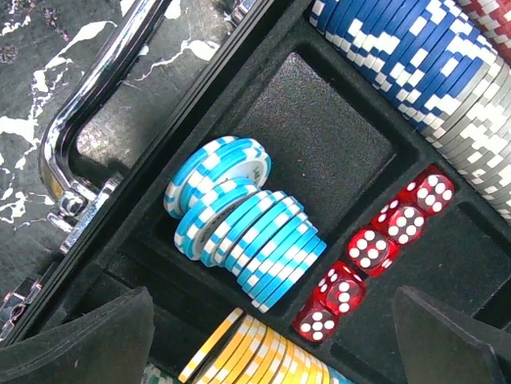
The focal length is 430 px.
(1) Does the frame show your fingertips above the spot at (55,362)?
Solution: Yes
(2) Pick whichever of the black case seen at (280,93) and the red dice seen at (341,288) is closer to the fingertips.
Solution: The red dice
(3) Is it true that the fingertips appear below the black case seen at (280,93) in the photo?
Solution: Yes
